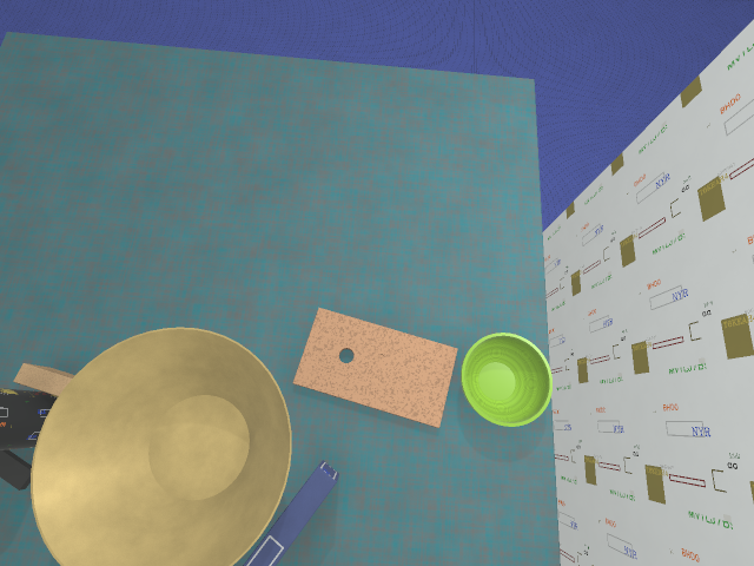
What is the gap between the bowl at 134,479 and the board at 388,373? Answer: 57 millimetres.
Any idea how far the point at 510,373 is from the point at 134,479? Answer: 488 millimetres.
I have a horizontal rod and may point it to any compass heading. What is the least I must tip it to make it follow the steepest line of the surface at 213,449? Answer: 0 degrees.
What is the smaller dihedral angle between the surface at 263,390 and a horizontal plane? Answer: 58 degrees.
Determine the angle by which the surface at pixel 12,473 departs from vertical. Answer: 90 degrees.
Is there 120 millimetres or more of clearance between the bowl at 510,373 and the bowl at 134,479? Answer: Yes.
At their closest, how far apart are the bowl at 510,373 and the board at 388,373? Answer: 15 millimetres.
